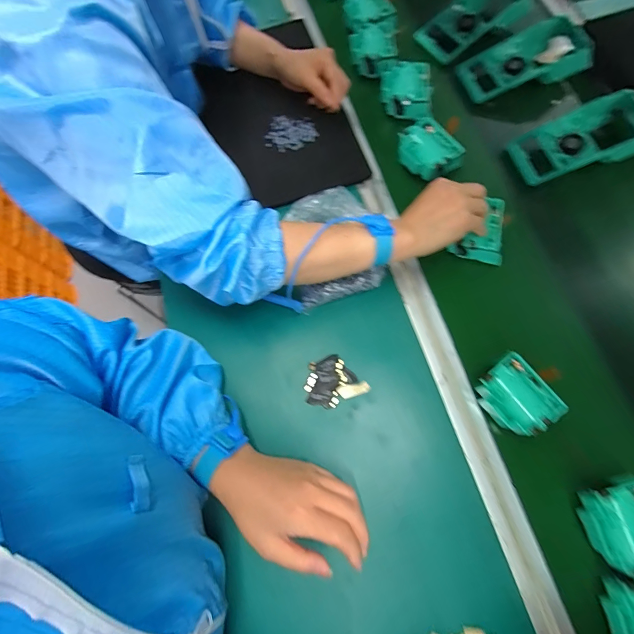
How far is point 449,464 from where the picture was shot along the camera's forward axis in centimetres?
36.6

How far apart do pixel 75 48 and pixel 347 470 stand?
0.440 metres

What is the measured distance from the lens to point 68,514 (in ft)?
0.662

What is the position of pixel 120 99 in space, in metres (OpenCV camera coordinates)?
(-0.151, -0.167, 0.259)

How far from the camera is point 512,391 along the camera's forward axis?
367 mm

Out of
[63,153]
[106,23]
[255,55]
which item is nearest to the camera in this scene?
[106,23]

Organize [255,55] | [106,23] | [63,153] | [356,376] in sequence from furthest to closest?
[255,55]
[356,376]
[63,153]
[106,23]

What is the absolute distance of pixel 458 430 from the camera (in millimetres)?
384

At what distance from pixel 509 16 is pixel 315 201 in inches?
19.63

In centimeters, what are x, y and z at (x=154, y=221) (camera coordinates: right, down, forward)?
(-13.7, -8.0, 28.4)

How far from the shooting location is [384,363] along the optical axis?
40.6 centimetres

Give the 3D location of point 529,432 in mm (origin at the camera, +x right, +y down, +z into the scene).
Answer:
(222, 121, 353)

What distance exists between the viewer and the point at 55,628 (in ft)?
0.520

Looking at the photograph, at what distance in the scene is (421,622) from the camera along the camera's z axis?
13.29 inches

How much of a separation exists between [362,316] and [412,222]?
12.6 cm

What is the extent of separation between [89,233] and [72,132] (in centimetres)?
25.9

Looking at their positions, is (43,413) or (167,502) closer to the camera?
(43,413)

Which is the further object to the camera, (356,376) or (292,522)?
(356,376)

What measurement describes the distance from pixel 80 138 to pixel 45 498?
265mm

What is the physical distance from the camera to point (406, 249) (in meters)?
0.372

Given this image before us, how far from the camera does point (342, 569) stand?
14.15 inches

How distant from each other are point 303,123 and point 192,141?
0.280 meters
